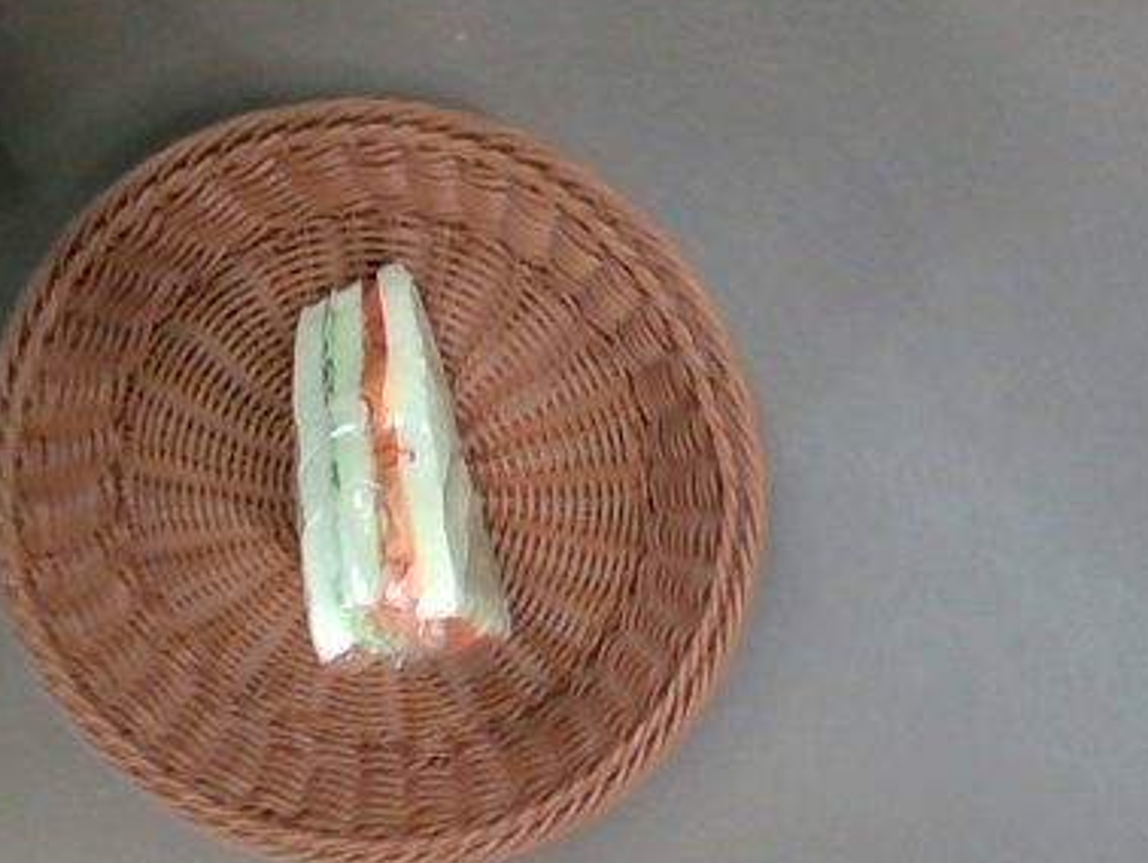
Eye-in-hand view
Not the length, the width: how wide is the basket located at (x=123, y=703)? Roughly 29.1cm.
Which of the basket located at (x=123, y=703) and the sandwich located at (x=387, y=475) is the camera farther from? The basket.
